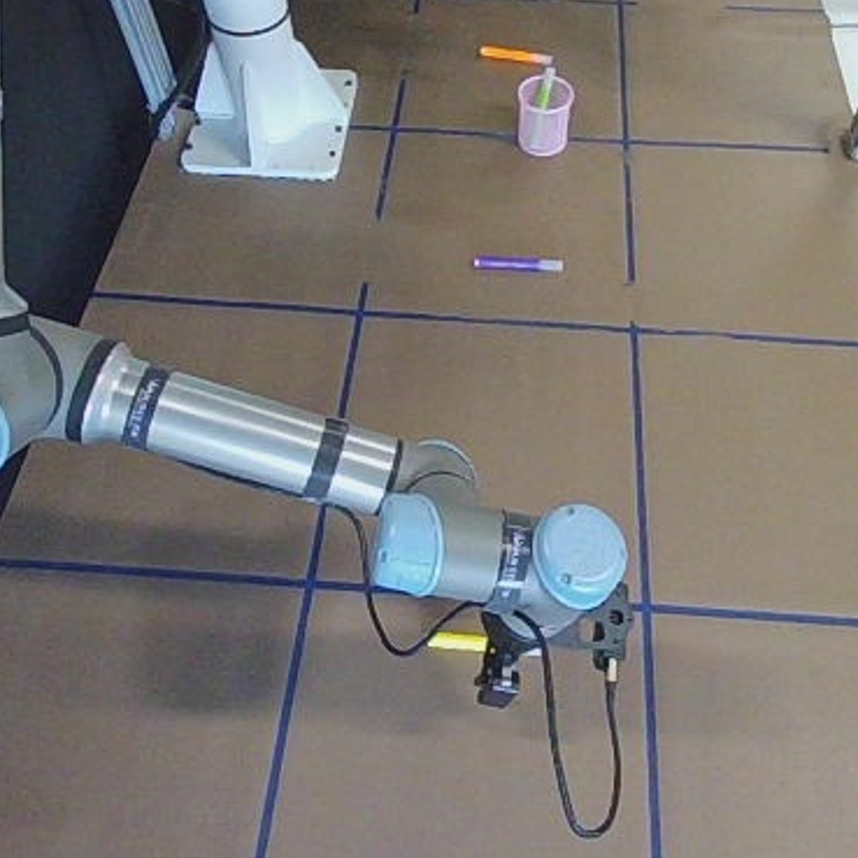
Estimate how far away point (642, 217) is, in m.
1.365
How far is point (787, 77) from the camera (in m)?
1.562
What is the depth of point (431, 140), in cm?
145.9
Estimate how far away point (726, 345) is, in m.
1.222
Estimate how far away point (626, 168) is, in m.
1.431
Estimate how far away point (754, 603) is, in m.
1.009
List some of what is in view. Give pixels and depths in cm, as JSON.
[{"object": "black wrist cable", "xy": [373, 624], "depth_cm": 100.0}, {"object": "pink mesh pen holder", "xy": [542, 117], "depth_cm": 140.8}]
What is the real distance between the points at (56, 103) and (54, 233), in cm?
19.9
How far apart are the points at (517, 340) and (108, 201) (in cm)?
81.0
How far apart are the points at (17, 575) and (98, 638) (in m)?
0.136
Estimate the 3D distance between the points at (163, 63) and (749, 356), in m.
1.026
